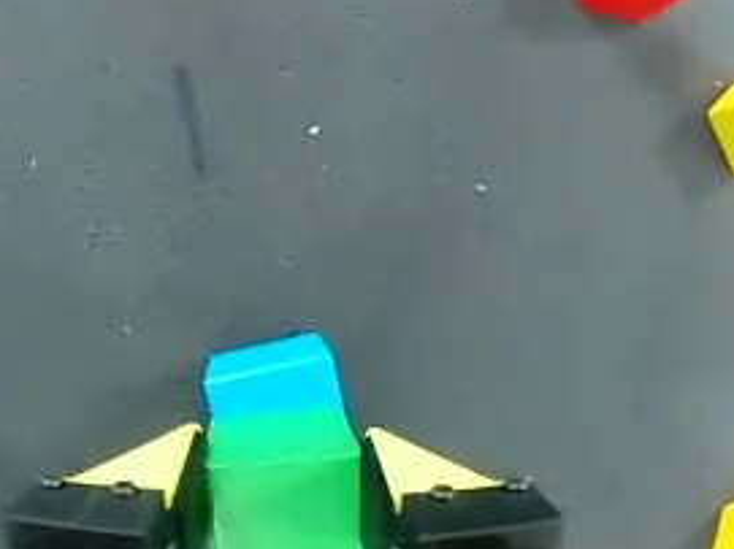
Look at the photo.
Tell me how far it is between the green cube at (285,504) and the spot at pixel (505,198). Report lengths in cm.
Somewhere around 11.2 centimetres.
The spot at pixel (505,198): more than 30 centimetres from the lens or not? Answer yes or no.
No.
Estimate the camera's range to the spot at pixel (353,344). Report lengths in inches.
The camera is 6.4 inches from the spot at pixel (353,344).
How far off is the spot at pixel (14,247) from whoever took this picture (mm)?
I'd estimate 140 millimetres.
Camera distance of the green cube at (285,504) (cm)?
It's about 10.0 centimetres away.
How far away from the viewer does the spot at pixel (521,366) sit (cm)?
17.4 centimetres or so.
